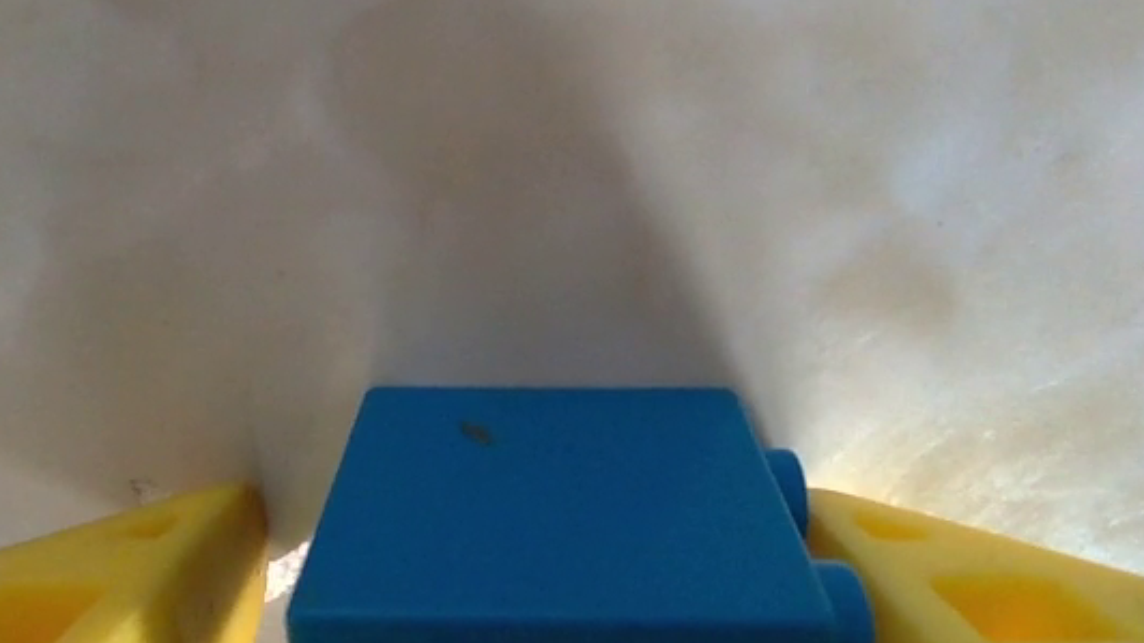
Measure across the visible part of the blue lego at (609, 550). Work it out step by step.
Physical size: about 3.8 cm
Edge pixels: (310, 550), (805, 550)
Apparent size = 805 - 310 = 495 px
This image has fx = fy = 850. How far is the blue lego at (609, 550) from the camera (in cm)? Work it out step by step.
Distance = focal length * physical size / apparent size = 850 * 3.8 / 495 = 6.5 cm
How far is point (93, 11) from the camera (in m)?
0.077
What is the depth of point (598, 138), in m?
0.080
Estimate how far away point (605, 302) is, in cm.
8.5
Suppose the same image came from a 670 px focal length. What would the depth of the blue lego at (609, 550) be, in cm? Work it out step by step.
Distance = focal length * physical size / apparent size = 670 * 3.8 / 495 = 5.1 cm
